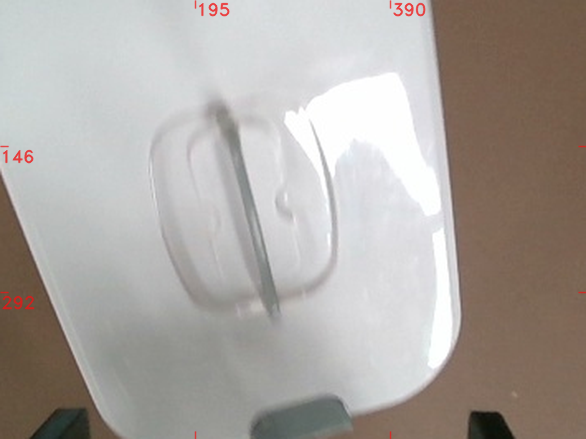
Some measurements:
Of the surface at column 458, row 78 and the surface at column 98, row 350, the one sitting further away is the surface at column 458, row 78.
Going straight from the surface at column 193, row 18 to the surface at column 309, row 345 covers 8 inches.
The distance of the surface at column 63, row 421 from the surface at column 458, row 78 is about 17 inches.
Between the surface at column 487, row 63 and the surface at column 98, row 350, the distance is 14 inches.
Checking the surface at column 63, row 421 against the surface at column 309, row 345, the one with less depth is the surface at column 63, row 421.
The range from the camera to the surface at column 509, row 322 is 24 inches.
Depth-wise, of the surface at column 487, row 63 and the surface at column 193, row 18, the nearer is the surface at column 193, row 18.
